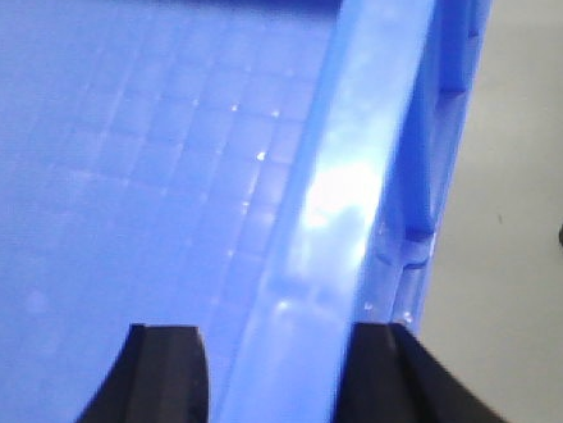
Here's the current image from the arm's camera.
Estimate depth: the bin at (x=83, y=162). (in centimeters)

30.2 centimeters

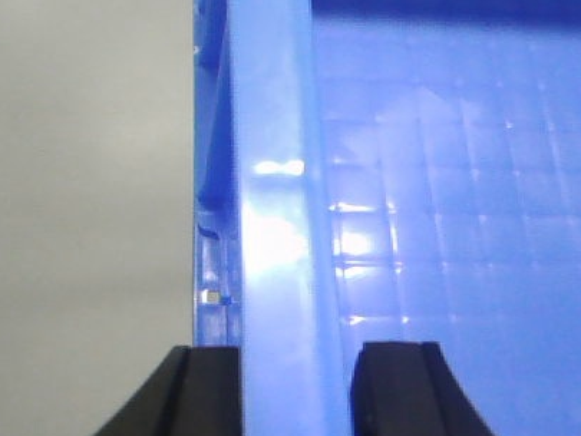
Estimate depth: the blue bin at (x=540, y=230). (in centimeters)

30.1 centimeters

